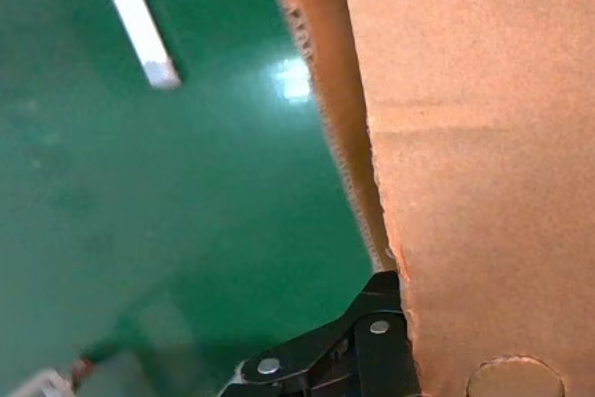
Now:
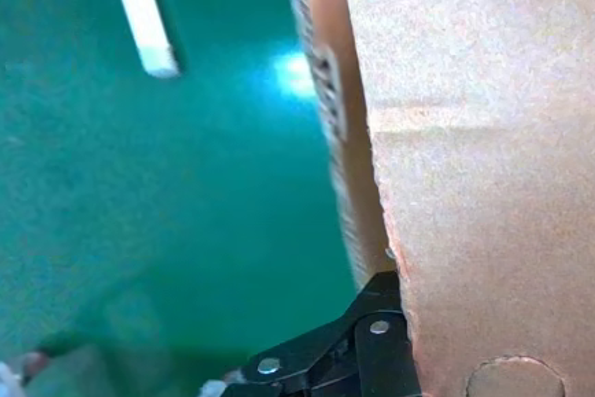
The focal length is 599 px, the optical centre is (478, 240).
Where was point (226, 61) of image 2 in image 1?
[218, 64]
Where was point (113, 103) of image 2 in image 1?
[122, 117]
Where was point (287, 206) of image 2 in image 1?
[288, 190]
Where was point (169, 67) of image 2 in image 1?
[171, 78]
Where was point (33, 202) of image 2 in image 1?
[61, 218]
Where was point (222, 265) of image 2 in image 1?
[238, 253]
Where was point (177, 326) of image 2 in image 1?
[204, 316]
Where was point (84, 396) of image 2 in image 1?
[128, 396]
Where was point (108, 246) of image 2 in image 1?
[133, 250]
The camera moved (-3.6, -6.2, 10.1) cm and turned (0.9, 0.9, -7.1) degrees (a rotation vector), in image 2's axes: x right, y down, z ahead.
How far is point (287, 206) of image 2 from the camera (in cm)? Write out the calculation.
Same point in image 1: (288, 190)
Lens distortion: small
Corrected for the turn = (288, 190) rotated by (-0.9, -0.9, 7.1) degrees = (285, 175)
Disparity in y = 175 - 206 = -31 px
Pixels from centre = 175 - 240 = -65 px
Depth = (focal length * move down - pixels from centre * move ahead) / disparity = (599 * (-6.2) - (-65) * 10.1) / (-31) = (-3713.8 - (-656.5)) / (-31) = -3057.3 / (-31) = 98.6 cm
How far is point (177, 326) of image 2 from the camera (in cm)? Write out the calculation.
Same point in image 1: (204, 316)
Lens distortion: small
Corrected for the turn = (204, 316) rotated by (-0.9, -0.9, 7.1) degrees = (184, 291)
Disparity in y = 291 - 326 = -35 px
Pixels from centre = 291 - 240 = 51 px
Depth = (focal length * move down - pixels from centre * move ahead) / disparity = (599 * (-6.2) - 51 * 10.1) / (-35) = (-3713.8 - 515.1) / (-35) = -4228.9 / (-35) = 120.8 cm
